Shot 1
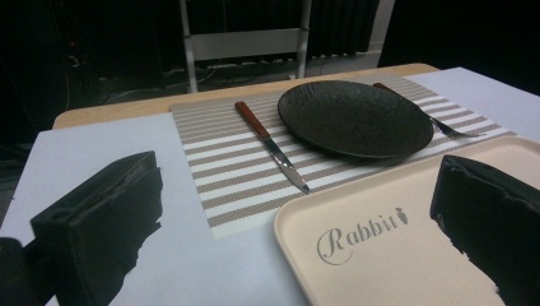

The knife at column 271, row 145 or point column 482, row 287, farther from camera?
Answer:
the knife at column 271, row 145
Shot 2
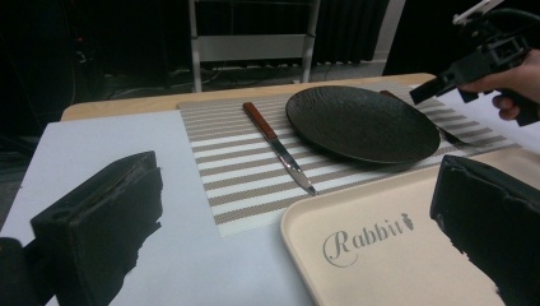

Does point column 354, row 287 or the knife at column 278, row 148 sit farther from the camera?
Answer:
the knife at column 278, row 148
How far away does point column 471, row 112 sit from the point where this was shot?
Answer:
48.4 cm
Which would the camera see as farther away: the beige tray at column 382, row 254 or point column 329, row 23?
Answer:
point column 329, row 23
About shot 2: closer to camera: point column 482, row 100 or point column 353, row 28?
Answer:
point column 482, row 100
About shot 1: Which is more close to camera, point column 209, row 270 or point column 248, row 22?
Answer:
point column 209, row 270
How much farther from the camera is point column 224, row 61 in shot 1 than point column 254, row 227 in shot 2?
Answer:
198.8 cm
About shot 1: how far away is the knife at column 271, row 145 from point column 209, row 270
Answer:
17.0 cm
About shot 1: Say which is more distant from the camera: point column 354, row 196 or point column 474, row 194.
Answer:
point column 354, row 196
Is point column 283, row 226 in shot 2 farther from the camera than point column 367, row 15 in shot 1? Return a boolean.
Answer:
false
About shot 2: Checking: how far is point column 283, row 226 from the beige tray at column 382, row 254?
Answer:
8.7 cm
